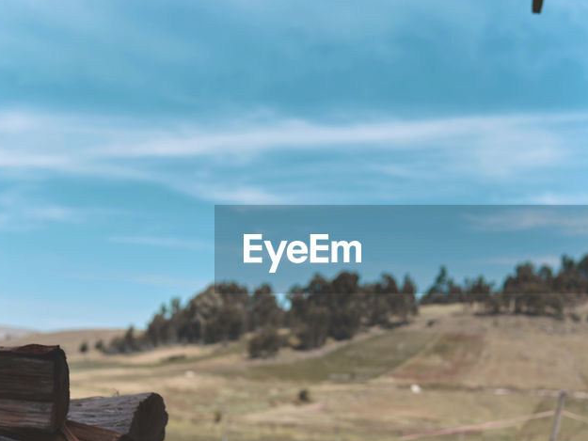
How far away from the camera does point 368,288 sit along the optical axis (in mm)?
69282

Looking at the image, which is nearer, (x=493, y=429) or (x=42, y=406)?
(x=42, y=406)

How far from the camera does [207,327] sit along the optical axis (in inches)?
2769

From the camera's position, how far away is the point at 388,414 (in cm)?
3670

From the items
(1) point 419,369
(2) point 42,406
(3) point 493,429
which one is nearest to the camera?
(2) point 42,406

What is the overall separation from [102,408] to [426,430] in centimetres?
2784

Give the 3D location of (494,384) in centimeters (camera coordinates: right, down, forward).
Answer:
(1124, 921, 4524)

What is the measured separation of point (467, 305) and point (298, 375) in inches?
838

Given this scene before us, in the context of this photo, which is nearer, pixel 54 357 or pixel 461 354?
pixel 54 357

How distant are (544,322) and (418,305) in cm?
1344

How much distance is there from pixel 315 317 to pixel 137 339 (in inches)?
628

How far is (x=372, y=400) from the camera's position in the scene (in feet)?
131

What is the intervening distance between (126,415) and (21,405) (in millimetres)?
659

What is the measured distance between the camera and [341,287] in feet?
227

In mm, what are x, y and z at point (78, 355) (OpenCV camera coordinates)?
(-16098, 10303, 64711)

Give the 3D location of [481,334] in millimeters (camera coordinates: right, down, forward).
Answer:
(13079, 7968, 56520)

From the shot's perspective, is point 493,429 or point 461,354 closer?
point 493,429

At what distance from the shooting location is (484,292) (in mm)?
65866

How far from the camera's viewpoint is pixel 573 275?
2643 inches

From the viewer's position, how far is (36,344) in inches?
184

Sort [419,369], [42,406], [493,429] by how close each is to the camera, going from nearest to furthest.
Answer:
[42,406]
[493,429]
[419,369]

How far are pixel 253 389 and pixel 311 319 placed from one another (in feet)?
71.2

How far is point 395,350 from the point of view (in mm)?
56415
